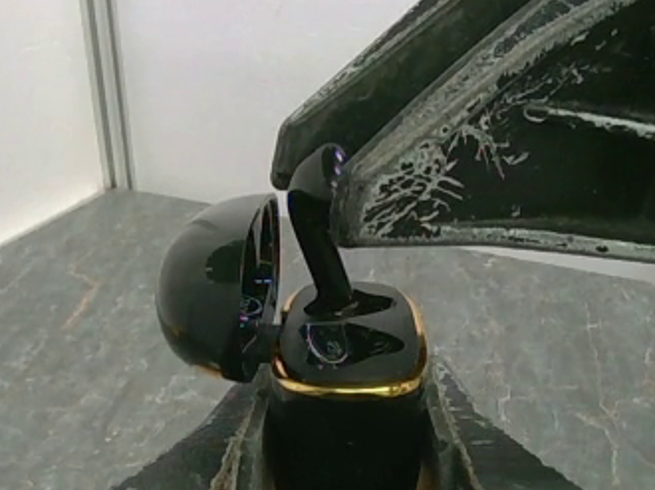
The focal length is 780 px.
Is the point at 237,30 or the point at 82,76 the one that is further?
the point at 82,76

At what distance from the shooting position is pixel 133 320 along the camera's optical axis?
26.66 inches

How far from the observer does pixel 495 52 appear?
4.93 inches

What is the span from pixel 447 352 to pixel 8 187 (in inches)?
20.35

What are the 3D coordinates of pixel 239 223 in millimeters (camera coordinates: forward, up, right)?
(115, 3, -13)

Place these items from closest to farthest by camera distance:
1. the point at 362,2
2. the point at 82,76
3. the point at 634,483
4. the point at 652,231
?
the point at 652,231
the point at 634,483
the point at 362,2
the point at 82,76

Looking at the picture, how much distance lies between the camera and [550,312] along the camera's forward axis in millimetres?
688

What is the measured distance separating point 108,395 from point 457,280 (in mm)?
342

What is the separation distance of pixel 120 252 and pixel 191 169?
0.195m

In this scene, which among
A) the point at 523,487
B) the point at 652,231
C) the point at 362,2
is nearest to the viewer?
the point at 523,487

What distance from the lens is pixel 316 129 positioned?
0.136m

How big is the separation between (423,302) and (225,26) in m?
0.391

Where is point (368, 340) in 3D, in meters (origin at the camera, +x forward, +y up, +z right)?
(0.119, -0.015, 0.006)

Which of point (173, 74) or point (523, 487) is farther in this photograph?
point (173, 74)

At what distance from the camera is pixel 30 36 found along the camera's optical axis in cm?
84.7

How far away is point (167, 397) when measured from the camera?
0.573 metres

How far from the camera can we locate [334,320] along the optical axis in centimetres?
12.5

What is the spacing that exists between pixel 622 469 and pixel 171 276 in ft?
1.543

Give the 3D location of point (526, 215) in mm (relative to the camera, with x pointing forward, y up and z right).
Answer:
(142, 5, 37)

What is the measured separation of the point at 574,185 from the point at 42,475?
451 mm

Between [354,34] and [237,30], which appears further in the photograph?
[237,30]

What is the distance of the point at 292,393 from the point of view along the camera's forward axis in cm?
11.0

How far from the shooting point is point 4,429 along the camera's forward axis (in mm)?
540
